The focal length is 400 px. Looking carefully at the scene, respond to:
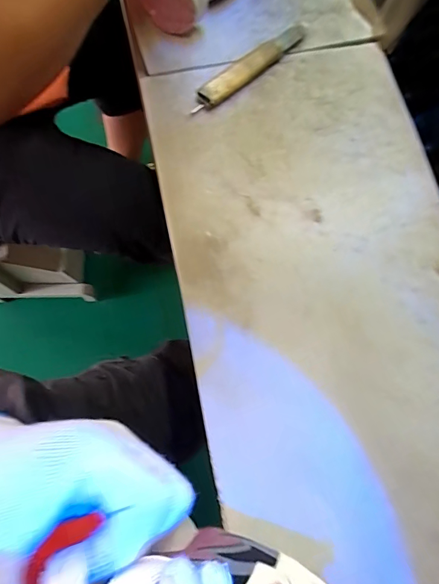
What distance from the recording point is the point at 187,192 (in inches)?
17.17

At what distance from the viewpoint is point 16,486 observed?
18.4 cm

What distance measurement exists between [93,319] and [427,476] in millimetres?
985

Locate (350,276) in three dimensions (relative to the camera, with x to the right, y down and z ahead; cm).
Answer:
(13.3, -1.6, 40.5)

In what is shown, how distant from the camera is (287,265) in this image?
407 millimetres

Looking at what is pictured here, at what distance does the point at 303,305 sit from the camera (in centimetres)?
39.5

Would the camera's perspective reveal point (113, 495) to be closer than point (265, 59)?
Yes

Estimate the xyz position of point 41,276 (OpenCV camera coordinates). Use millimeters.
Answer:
(-451, -40, 1005)

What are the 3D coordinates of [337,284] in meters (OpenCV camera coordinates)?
(0.120, -0.008, 0.403)

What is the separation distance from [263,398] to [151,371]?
0.232 metres

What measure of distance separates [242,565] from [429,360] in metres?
0.264

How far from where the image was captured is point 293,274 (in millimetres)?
404

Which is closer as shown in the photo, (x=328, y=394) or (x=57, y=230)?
(x=328, y=394)

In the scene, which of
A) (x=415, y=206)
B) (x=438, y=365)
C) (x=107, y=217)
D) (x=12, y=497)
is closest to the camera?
(x=12, y=497)

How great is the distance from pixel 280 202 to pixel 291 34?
0.728 feet

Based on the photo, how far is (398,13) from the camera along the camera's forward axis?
1.503 feet

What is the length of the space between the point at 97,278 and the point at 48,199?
0.619 meters

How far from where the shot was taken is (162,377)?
22.03 inches

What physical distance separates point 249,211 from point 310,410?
8.30 inches

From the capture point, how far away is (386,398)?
0.379m

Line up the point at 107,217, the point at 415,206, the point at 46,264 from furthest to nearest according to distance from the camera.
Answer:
the point at 46,264, the point at 107,217, the point at 415,206

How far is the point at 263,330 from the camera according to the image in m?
0.388

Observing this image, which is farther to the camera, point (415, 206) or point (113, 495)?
point (415, 206)
